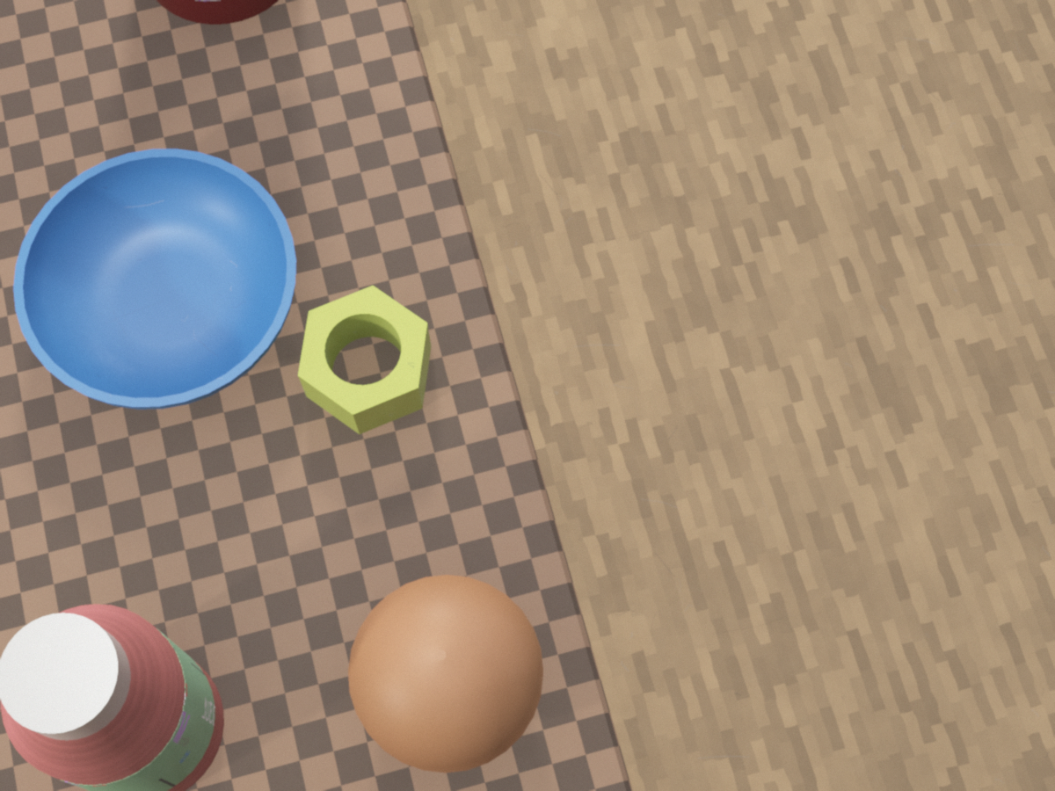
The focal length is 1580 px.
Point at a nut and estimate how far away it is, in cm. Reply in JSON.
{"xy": [349, 327], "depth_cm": 51.4}
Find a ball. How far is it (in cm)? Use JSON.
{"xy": [446, 673], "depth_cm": 43.1}
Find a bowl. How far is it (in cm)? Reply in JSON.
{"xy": [155, 279], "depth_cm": 52.9}
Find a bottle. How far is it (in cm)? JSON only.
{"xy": [108, 702], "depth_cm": 39.1}
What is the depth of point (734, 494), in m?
1.20
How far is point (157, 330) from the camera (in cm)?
52.2
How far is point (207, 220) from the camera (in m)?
0.53
